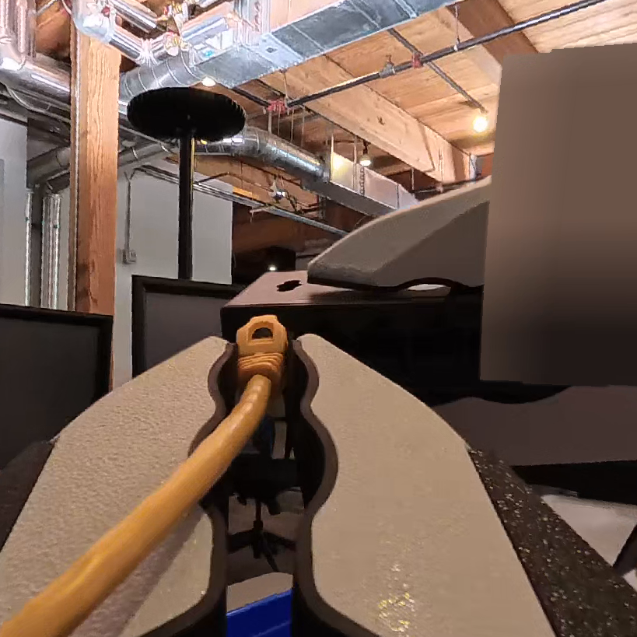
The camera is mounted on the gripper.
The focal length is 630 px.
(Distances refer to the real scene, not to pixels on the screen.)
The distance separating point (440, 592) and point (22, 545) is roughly 51 mm.
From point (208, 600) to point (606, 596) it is 46 mm.
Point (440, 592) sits 71 mm from the camera.
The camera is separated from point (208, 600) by 68 mm.
